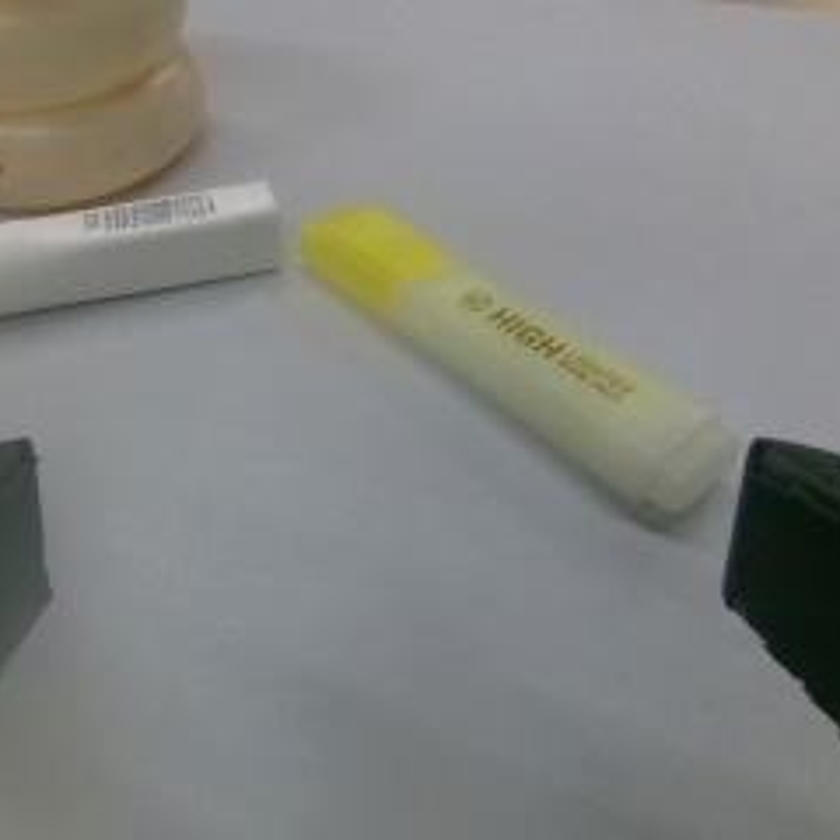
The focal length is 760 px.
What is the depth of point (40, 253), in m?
0.20
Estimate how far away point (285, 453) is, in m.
0.17
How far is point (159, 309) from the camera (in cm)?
20.5
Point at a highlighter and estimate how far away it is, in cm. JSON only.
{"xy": [645, 439], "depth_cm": 14.4}
